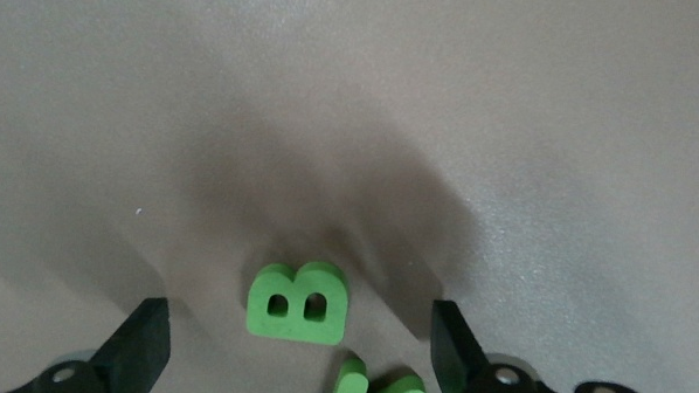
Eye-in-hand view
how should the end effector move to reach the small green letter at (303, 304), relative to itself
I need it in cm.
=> right 0.2; up 1.7; back 2.1
